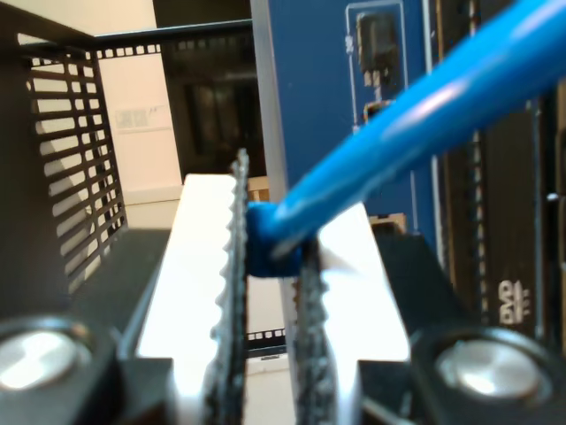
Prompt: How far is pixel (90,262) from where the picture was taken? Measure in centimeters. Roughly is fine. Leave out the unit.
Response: 45

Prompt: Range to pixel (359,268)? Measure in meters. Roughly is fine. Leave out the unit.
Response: 0.08

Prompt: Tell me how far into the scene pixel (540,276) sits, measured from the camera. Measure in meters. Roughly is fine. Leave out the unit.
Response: 0.16

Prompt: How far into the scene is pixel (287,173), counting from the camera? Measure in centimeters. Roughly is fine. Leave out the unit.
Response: 16

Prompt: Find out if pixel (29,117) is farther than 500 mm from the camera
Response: no

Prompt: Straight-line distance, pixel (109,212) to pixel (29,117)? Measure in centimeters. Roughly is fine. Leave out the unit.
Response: 17

